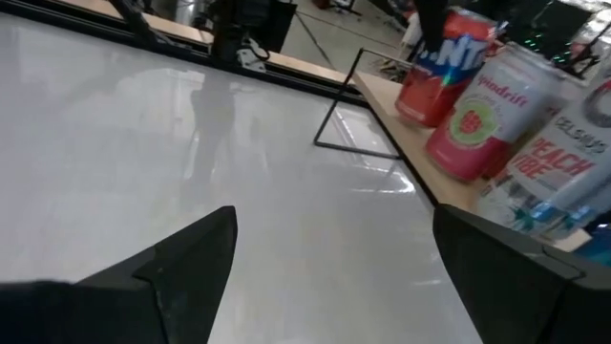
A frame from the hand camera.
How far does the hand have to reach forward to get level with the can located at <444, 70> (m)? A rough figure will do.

0.25 m.

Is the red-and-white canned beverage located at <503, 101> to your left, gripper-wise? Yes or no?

No.

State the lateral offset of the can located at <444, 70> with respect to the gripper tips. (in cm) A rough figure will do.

Right: 13 cm.

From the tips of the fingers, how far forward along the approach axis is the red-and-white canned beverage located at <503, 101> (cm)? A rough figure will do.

18 cm.

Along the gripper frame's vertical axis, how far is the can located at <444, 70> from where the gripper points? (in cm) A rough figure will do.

Up: 4 cm.

